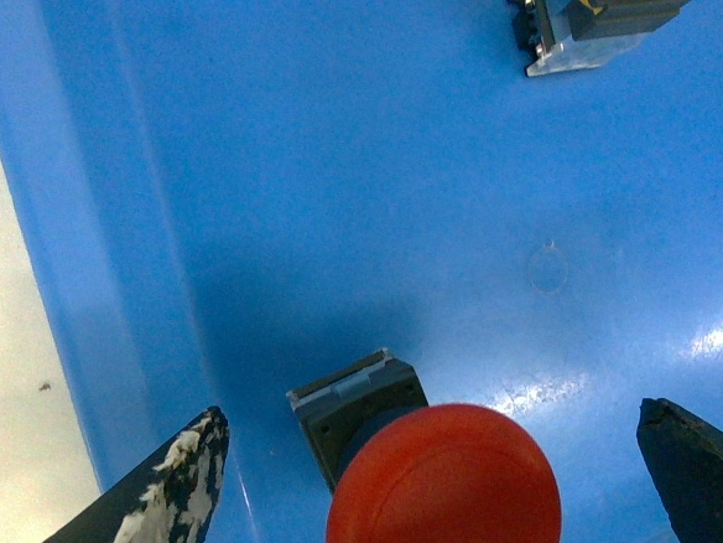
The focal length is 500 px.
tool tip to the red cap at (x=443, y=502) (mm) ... 25
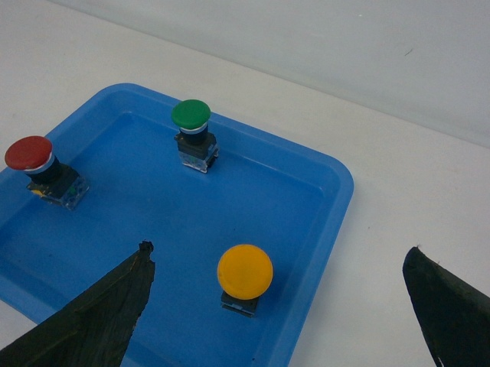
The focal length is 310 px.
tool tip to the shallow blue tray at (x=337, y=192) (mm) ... 211
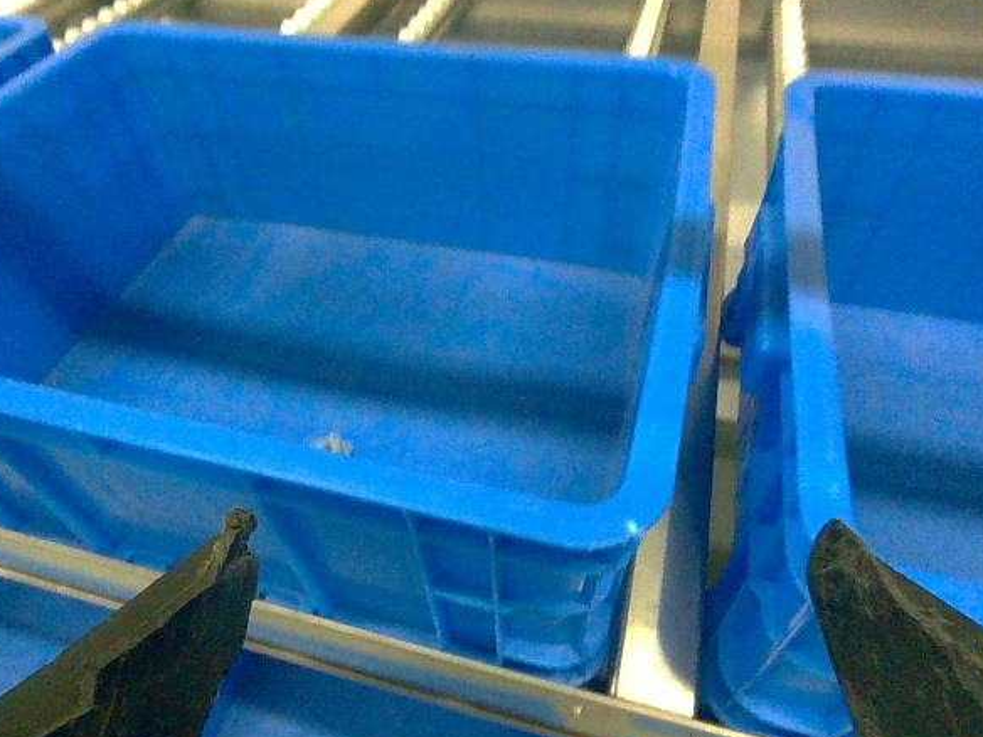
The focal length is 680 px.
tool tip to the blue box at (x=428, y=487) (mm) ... 110
